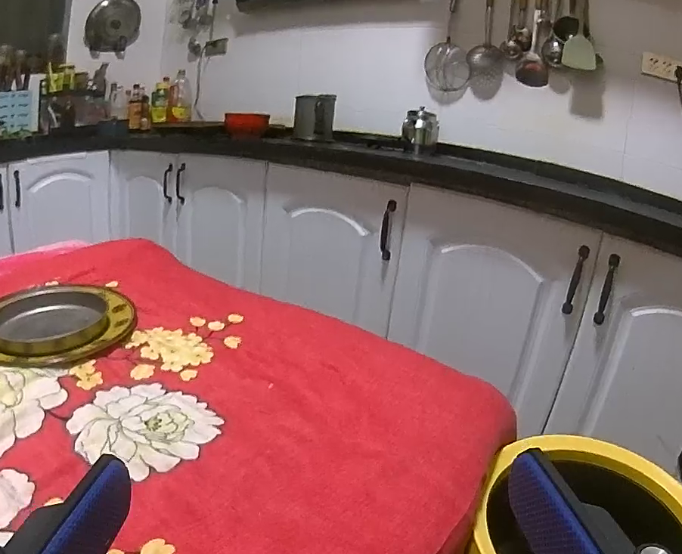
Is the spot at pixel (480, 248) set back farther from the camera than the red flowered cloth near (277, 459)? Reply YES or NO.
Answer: YES
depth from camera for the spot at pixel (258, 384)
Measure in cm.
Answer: 38.0
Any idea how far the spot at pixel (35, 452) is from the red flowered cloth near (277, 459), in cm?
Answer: 17.0
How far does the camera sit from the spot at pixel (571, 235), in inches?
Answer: 29.3
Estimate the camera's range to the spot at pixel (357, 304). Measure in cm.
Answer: 104.9
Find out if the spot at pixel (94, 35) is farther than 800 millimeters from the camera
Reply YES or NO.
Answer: YES
